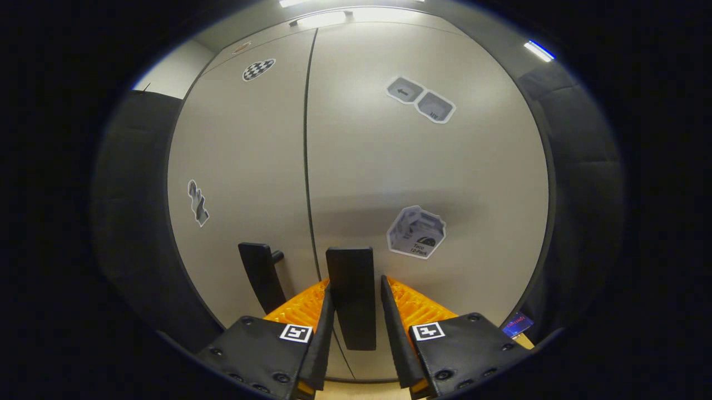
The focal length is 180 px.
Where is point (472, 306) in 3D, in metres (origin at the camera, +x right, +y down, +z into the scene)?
(0.137, 0.138, 0.147)

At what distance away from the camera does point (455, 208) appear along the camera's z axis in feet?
0.443

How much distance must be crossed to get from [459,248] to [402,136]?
12.1 cm

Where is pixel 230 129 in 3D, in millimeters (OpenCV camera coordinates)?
(-137, -90, 138)

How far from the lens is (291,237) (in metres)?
0.146

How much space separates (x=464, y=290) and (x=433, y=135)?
0.581 feet

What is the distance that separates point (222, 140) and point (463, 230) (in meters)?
0.261

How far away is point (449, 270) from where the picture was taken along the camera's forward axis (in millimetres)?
142

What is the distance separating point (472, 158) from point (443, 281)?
0.133 meters

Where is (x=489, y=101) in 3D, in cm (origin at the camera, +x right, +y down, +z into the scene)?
(14.0, -12.3, 11.9)

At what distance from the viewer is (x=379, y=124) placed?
130mm

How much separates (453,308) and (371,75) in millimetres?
286

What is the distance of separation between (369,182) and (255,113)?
0.462 feet

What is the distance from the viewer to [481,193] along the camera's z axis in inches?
5.18

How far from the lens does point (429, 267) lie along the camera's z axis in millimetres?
143

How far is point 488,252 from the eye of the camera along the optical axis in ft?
0.453

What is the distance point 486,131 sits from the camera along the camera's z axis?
12.4cm

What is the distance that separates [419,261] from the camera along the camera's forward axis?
142 mm
